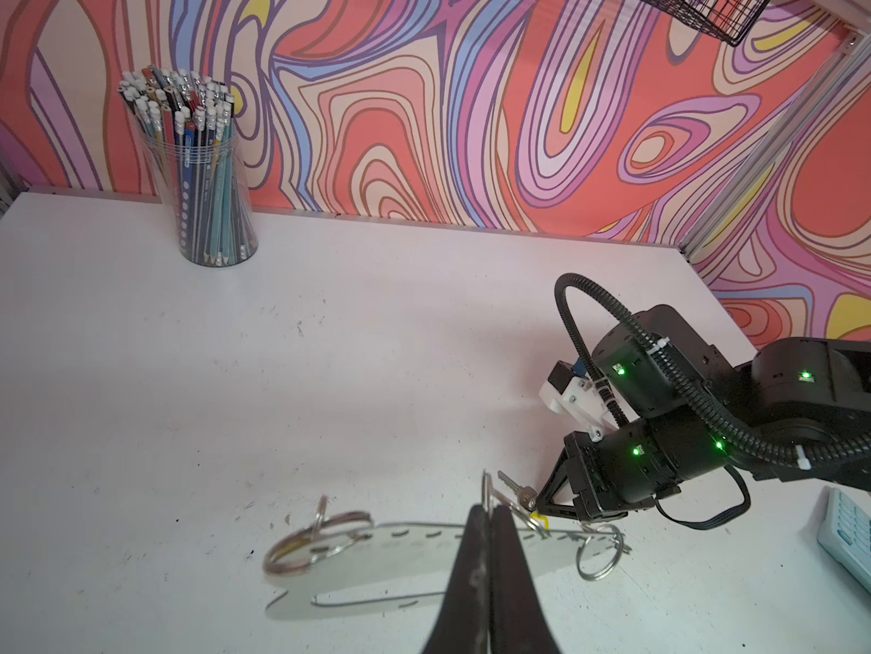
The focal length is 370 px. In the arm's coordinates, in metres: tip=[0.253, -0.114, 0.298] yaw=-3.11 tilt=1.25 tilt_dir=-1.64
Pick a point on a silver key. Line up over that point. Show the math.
Silver key: pixel (523, 494)
Spot straight below the gripper: (371, 645)
Offset right in the picture ≈ 0.135 m
Offset up in the picture ≈ 0.120 m
Picture right, in the arm's axes = (cos(yaw), sin(yaw)) = (cos(-3.11), sin(-3.11)) = (-1.000, -0.032)
Picture up, in the arm's axes = (-sin(yaw), cos(yaw)) = (0.032, -1.000)
Move = offset right · picture right + offset up · picture up = 0.135 · (-1.000, -0.032) + 0.120 · (0.032, -1.000) = (-0.131, -0.124) m
New position = tip + move = (0.253, -0.114) + (-0.131, -0.124) = (0.122, -0.238) m
Length of the move = √((-0.131)² + (-0.124)²) = 0.180 m
Lined up already (within 0.02 m)? 0.180 ≥ 0.02, so no
